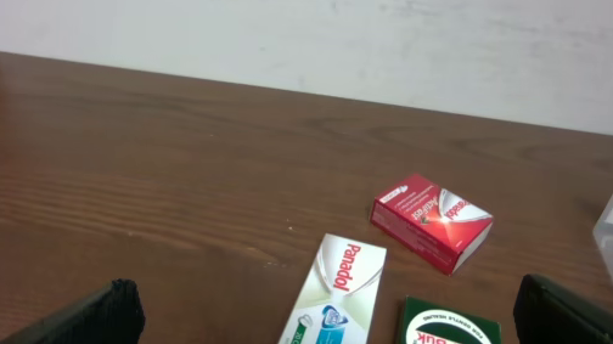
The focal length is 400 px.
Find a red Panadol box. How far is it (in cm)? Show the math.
Pixel: (439, 224)
Opposite edges: (390, 190), (474, 249)
Size in the image = sqrt((474 - 390)^2 + (249 - 190)^2) = 103 px
Actual size: about 8.8 cm
Depth = focal length * actual size / size in the image = 400 * 8.8 / 103 = 34.2 cm
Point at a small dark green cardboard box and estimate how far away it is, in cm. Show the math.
Pixel: (446, 338)
Opposite edges: (398, 336), (500, 336)
Size in the image = 500 - 398 = 102 px
Actual size: about 6.8 cm
Depth = focal length * actual size / size in the image = 400 * 6.8 / 102 = 26.7 cm
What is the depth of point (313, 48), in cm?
57.4
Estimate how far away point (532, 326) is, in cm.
8.3
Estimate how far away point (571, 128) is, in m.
0.608
